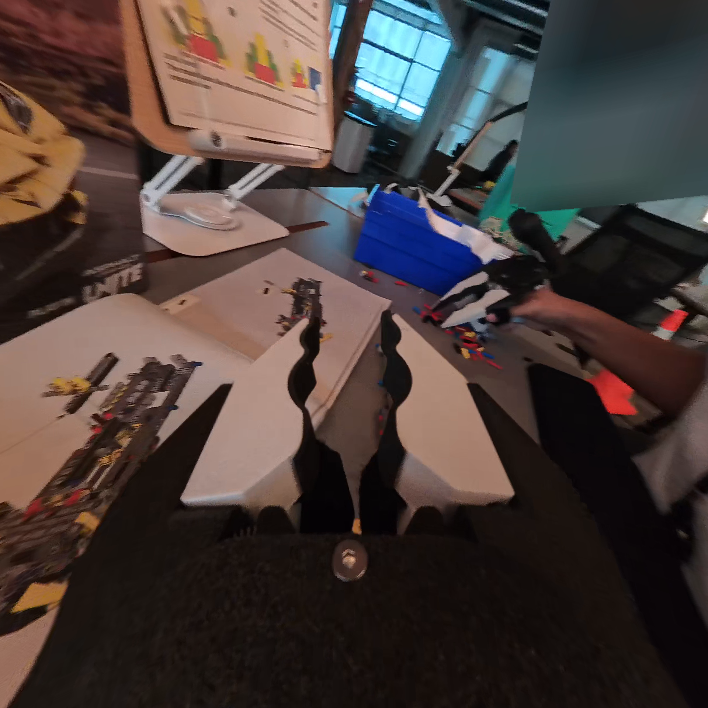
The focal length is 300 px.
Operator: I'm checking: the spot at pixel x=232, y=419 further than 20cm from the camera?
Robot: no
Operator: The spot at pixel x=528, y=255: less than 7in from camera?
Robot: no
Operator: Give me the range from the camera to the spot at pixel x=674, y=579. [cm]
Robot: 23.2cm
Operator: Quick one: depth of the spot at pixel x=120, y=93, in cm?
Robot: 20.0cm
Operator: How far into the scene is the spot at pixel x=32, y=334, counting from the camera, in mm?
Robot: 198mm
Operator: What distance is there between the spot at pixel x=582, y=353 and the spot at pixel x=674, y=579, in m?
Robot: 0.996m
